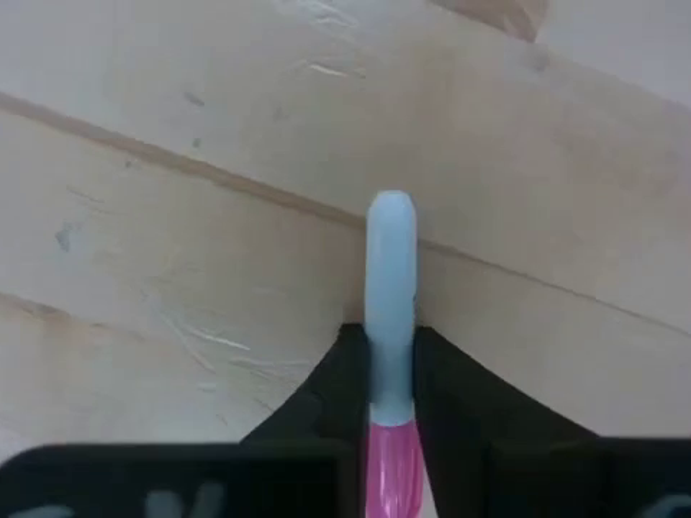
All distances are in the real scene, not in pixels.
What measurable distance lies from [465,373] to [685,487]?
0.04 metres

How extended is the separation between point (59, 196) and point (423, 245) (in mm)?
70

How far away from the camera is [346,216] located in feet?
0.30

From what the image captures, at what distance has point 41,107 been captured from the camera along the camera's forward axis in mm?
83

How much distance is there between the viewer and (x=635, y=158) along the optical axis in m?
0.09

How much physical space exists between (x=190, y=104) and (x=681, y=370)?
11.6cm

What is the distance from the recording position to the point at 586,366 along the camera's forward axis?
101mm

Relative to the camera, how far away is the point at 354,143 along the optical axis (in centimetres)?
8.7

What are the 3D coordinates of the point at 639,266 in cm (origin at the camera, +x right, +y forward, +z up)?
(6.0, 9.5, -0.2)

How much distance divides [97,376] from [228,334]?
0.098ft

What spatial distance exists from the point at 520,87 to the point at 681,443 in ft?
0.22

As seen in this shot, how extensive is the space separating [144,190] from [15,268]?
31mm

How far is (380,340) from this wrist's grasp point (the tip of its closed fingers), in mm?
18

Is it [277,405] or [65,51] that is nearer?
[65,51]

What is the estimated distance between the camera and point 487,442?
6.0 centimetres

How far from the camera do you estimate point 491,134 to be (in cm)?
8.7

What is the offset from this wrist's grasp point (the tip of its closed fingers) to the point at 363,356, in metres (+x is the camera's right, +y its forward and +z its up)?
(-0.007, -0.022, 0.001)

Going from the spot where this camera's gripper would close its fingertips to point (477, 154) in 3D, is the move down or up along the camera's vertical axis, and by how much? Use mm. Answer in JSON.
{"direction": "up", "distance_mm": 39}

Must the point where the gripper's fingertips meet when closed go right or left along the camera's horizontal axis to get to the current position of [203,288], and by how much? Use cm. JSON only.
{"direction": "left", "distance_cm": 3.9}

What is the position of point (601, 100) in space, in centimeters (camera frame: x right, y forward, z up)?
(4.7, 8.6, 2.9)

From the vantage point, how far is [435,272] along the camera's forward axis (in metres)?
0.09

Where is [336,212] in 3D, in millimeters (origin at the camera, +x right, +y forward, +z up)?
(-2, 90, 9)

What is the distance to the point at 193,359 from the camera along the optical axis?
9.8 centimetres
